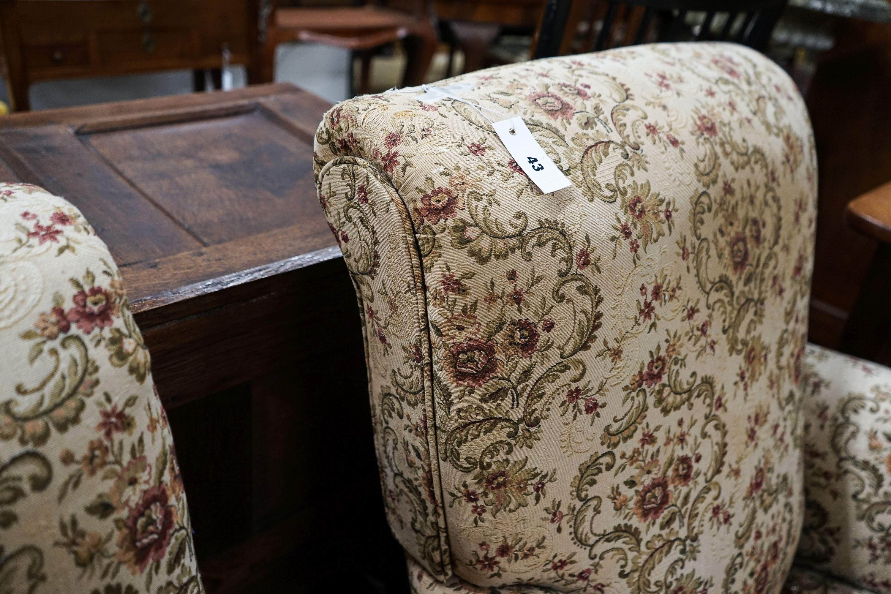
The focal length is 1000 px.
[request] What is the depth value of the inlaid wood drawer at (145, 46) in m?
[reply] 3.29
